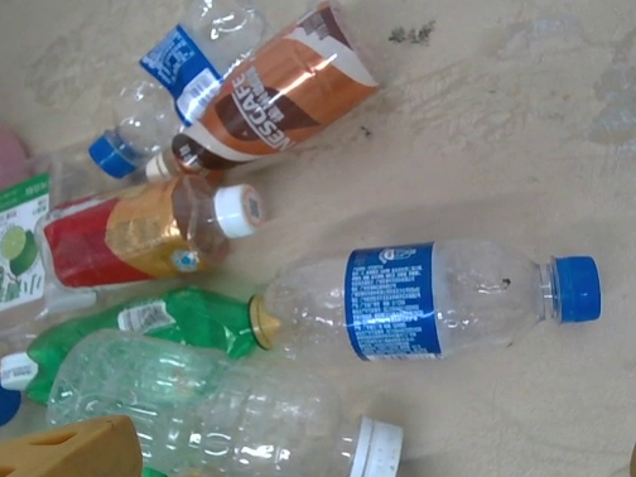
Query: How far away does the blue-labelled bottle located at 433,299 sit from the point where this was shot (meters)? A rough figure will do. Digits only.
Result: 0.22
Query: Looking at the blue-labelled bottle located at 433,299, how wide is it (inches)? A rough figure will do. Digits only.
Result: 2
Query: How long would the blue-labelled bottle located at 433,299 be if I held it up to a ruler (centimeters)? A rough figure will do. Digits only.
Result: 18
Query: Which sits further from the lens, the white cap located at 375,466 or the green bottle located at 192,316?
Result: green bottle
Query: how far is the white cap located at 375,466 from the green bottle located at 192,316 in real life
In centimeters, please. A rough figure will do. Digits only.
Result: 13
